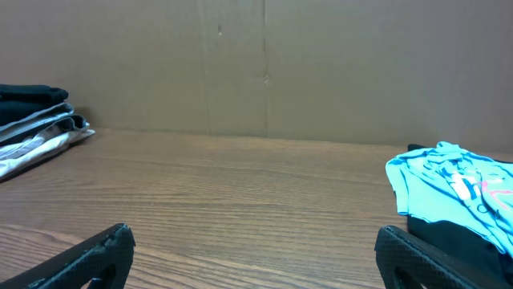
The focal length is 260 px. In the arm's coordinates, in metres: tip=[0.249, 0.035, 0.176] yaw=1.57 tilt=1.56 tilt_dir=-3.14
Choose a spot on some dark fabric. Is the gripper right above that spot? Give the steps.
Dark fabric: pixel (462, 244)
Going straight down, the gripper lands: below the picture
Offset right in the picture ≈ 0.246 m
Offset up in the picture ≈ 0.159 m
Picture right, in the arm's axes = (cos(yaw), sin(yaw)) = (cos(1.57), sin(1.57)) = (0.001, 1.000)
Picture up, in the arm's axes = (-sin(yaw), cos(yaw)) = (-1.000, 0.001)
Move = offset right * picture right + offset up * picture up = 0.246 * (0.001, 1.000) + 0.159 * (-1.000, 0.001) = (-0.159, 0.246) m
Target = tip + move = (0.249, 0.035) + (-0.159, 0.246) = (0.090, 0.281) m
Length of the move = sqrt((-0.159)^2 + 0.246^2) = 0.293 m
Lined up (within 0.02 m)? 0.293 >= 0.02, so no
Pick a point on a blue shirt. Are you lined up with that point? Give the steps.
Blue shirt: pixel (451, 184)
Going straight down, the gripper lands: below the picture
Offset right in the picture ≈ 0.310 m
Offset up in the picture ≈ 0.275 m
Picture right, in the arm's axes = (cos(yaw), sin(yaw)) = (cos(1.57), sin(1.57)) = (0.001, 1.000)
Picture up, in the arm's axes = (-sin(yaw), cos(yaw)) = (-1.000, 0.001)
Move = offset right * picture right + offset up * picture up = 0.310 * (0.001, 1.000) + 0.275 * (-1.000, 0.001) = (-0.275, 0.310) m
Target = tip + move = (0.249, 0.035) + (-0.275, 0.310) = (-0.026, 0.345) m
Length of the move = sqrt((-0.275)^2 + 0.310^2) = 0.414 m
Lined up (within 0.02 m)? 0.414 >= 0.02, so no
